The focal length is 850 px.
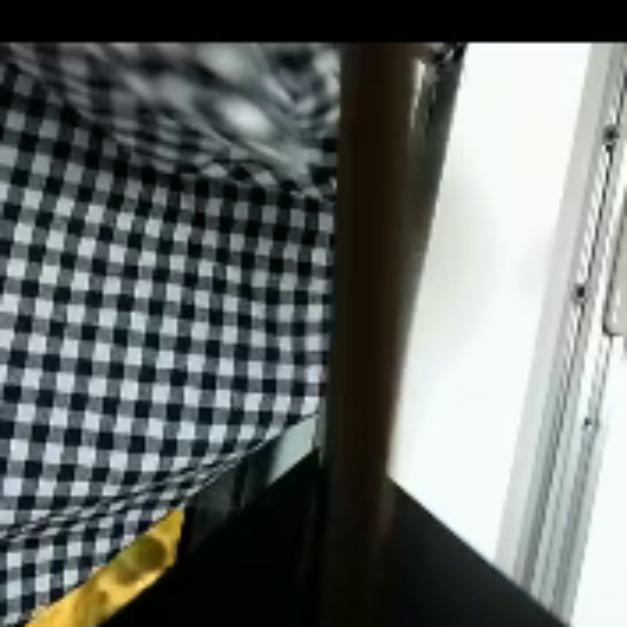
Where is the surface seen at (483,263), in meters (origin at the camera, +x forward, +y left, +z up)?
(0.352, -0.070, 0.020)

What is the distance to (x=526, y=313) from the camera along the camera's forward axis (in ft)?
1.185

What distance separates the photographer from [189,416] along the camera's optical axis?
0.965ft

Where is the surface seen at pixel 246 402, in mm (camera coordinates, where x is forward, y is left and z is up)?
(301, 24, -31)

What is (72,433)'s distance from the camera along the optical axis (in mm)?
280

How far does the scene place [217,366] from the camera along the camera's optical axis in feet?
0.975

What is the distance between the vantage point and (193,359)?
11.58 inches

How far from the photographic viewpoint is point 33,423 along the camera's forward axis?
0.903 feet

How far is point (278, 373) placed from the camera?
11.99 inches

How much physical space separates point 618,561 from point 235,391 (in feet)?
0.681

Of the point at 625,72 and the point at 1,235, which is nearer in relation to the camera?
the point at 1,235

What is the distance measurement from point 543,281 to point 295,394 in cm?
12.7

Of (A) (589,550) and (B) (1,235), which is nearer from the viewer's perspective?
(B) (1,235)

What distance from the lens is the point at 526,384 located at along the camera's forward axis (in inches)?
14.27

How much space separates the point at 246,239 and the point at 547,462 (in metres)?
0.166

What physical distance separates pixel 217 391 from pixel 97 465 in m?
0.048

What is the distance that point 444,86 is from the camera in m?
0.339

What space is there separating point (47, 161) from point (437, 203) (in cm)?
15.0

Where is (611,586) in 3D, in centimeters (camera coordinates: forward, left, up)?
(38.5, -13.6, -12.5)
